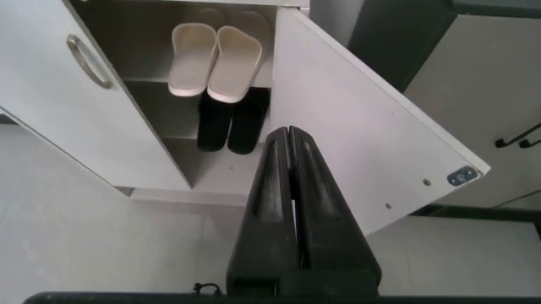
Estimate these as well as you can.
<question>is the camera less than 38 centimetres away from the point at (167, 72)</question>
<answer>no</answer>
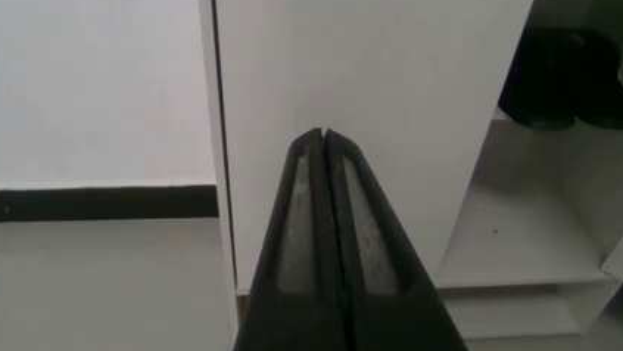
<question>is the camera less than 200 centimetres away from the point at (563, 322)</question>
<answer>yes</answer>
